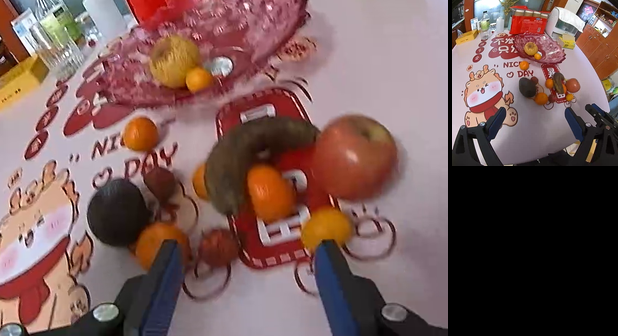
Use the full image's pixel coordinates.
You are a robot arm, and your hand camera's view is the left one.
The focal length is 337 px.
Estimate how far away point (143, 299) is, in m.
0.08
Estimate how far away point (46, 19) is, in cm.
61.7
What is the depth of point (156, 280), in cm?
9.5
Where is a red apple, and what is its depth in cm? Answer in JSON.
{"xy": [353, 157], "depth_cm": 22.6}
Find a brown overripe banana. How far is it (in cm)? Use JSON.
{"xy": [248, 147], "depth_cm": 26.7}
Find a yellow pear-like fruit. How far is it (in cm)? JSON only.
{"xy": [174, 61], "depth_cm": 39.0}
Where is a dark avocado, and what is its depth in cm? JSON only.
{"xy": [118, 212], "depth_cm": 27.1}
